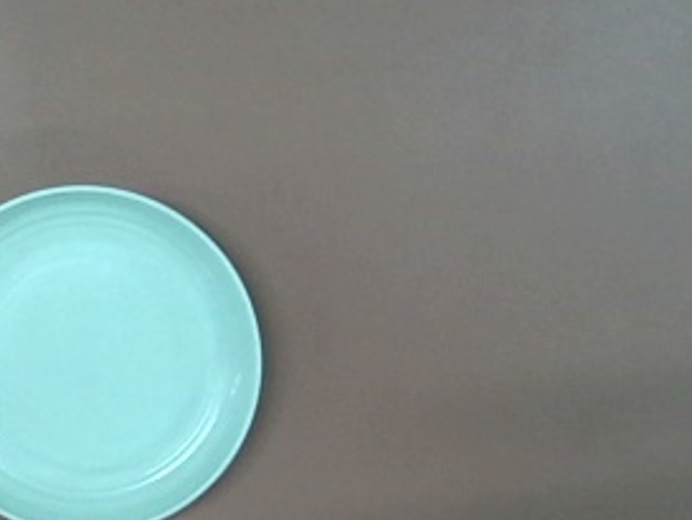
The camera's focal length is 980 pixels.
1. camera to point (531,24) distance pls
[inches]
approximately 23.4 in
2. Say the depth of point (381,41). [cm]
approximately 58.0 cm
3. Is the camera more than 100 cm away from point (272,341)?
nope
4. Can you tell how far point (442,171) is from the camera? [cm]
approximately 59.0 cm
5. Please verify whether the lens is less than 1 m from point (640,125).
yep
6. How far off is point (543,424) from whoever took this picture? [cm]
approximately 60.9 cm
